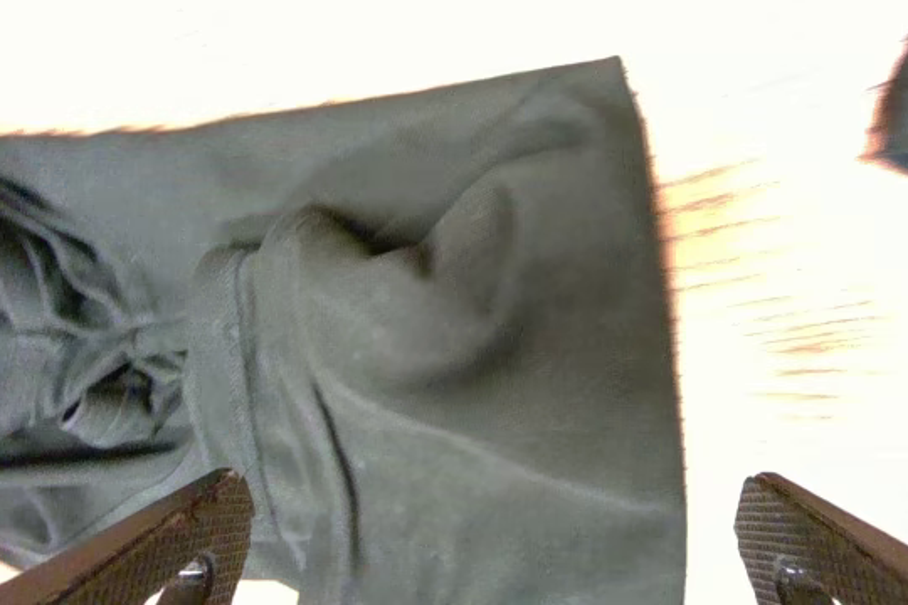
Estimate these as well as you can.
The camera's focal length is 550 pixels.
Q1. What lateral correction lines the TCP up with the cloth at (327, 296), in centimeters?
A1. Roughly 6.0cm left.

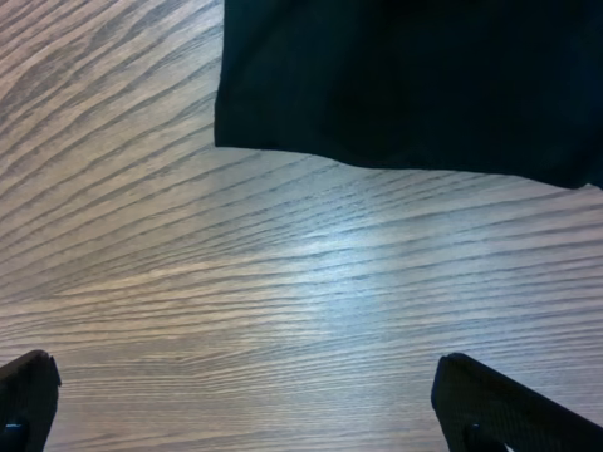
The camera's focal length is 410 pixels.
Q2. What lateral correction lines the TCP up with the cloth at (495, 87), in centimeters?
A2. Roughly 8.3cm right.

